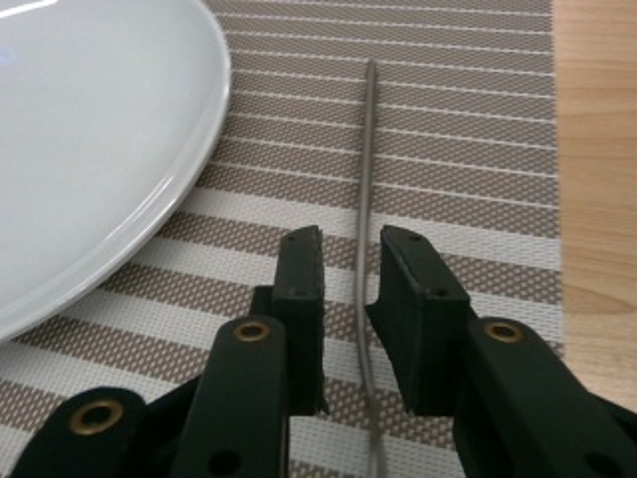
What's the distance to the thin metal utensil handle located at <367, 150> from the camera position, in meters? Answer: 0.158m.
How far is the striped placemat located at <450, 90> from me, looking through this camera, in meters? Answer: 0.171m.
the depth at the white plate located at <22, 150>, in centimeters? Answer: 17.2cm.
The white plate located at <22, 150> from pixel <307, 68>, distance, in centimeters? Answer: 12.1cm.
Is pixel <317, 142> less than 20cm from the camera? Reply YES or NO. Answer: YES.
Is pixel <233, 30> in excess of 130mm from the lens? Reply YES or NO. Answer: YES.
